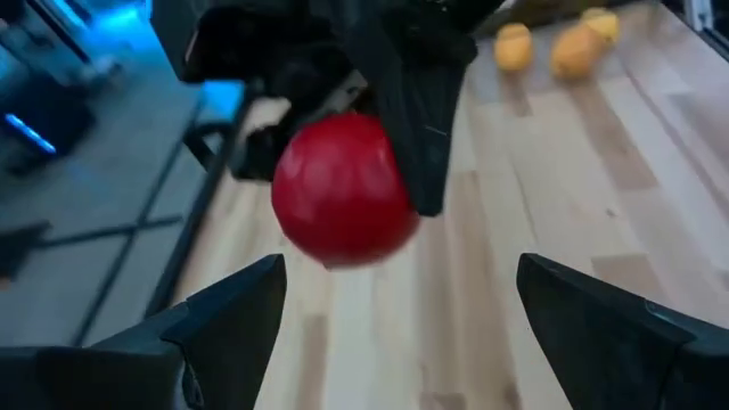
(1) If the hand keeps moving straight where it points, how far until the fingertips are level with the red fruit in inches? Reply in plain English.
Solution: Still 1.3in.
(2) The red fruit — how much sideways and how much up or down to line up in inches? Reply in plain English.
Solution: The move is 0.7in to the left and 0.2in up.
